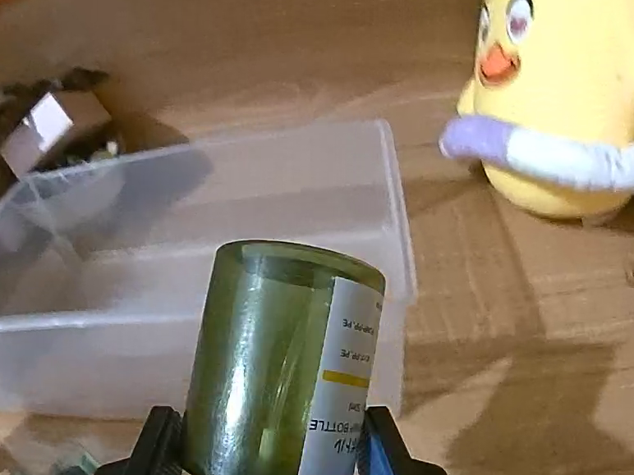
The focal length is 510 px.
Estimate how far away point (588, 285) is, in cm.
24.5
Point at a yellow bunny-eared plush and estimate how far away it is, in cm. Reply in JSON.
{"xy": [572, 57], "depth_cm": 20.7}
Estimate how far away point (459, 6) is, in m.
0.322
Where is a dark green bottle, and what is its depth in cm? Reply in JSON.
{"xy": [290, 320], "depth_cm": 9.7}
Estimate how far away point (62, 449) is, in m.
0.239
